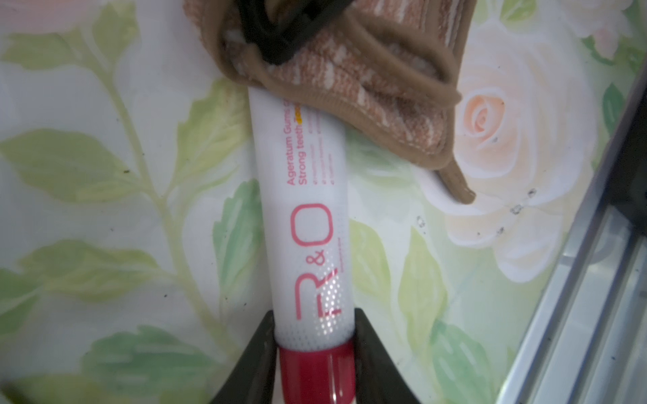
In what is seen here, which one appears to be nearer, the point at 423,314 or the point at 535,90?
the point at 423,314

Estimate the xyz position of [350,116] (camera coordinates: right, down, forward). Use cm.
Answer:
(1.2, -2.9, 8.7)

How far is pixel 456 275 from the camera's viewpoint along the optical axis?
0.377ft

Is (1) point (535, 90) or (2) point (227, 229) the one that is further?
(1) point (535, 90)

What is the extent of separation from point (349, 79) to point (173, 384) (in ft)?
0.421

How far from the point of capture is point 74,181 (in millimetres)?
88

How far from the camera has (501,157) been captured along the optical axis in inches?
4.98

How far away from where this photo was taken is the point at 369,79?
0.087 metres

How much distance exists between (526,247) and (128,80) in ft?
0.685

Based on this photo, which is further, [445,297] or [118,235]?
[445,297]

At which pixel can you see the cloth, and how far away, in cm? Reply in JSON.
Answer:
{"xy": [367, 87], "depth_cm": 8.9}

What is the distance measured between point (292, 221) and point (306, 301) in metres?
0.027

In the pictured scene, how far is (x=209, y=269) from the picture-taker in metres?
0.093

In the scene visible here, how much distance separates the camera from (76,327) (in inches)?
3.28

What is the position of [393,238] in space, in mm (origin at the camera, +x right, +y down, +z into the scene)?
(36, 19, 110)

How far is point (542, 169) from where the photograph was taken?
0.131 meters

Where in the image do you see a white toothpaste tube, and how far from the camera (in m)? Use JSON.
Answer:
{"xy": [304, 210], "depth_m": 0.083}

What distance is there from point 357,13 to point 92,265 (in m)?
0.130

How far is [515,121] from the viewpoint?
0.428ft
